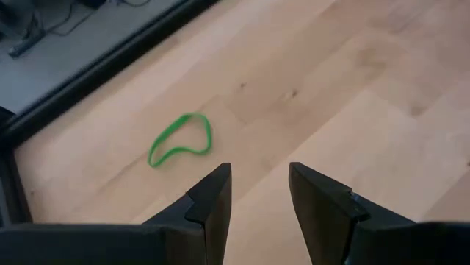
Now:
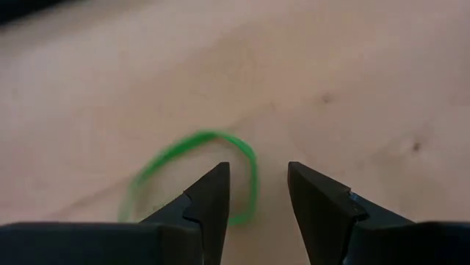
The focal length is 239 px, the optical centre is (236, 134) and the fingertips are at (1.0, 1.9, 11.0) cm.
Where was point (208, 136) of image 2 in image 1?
[187, 116]
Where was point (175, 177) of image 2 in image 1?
[172, 141]
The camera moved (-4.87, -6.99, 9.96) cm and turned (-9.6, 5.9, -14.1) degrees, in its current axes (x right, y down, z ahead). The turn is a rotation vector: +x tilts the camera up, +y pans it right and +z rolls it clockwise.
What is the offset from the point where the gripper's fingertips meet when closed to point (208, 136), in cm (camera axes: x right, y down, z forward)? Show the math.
In image 1: (187, 116)
Lens distortion: small
With the camera's turn undone = (187, 116) rotated by (9.6, -5.9, 14.1) degrees = (170, 59)
Shift in y = 59 - 136 = -77 px
Pixels from centre = 59 - 134 = -75 px
Depth = (focal length × move down - pixels from centre × move ahead) / shift = (239 × (-6.99) - (-75) × 9.96) / (-77) = (-1670.61 - (-747)) / (-77) = -923.61 / (-77) = 12.0 cm
Right of the camera = (x - centre x) × depth / focal length = (208 - 236) × 12.0 / 239 = -1.4 cm
Down from the camera = (y - centre y) × depth / focal length = (136 - 134) × 12.0 / 239 = 0.1 cm
Offset = (right, down, depth) - fingertips = (-1.4, 0.1, 12.0) - (1.0, 1.9, 11.0) = (-2.4, -1.8, 1.0) cm
Is that point where the fingertips would close? no
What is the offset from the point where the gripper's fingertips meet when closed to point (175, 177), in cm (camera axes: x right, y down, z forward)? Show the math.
In image 1: (172, 141)
Lens distortion: small
With the camera's turn undone = (172, 141) rotated by (9.6, -5.9, 14.1) degrees = (149, 81)
Shift in y = 81 - 177 = -96 px
Pixels from centre = 81 - 134 = -53 px
Depth = (focal length × move down - pixels from centre × move ahead) / shift = (239 × (-6.99) - (-53) × 9.96) / (-96) = (-1670.61 - (-527.88)) / (-96) = -1142.73 / (-96) = 11.9 cm
Right of the camera = (x - centre x) × depth / focal length = (175 - 236) × 11.9 / 239 = -3.0 cm
Down from the camera = (y - centre y) × depth / focal length = (177 - 134) × 11.9 / 239 = 2.1 cm
Offset = (right, down, depth) - fingertips = (-3.0, 2.1, 11.9) - (1.0, 1.9, 11.0) = (-4.0, 0.2, 0.9) cm
Is that point where the fingertips would close? maybe
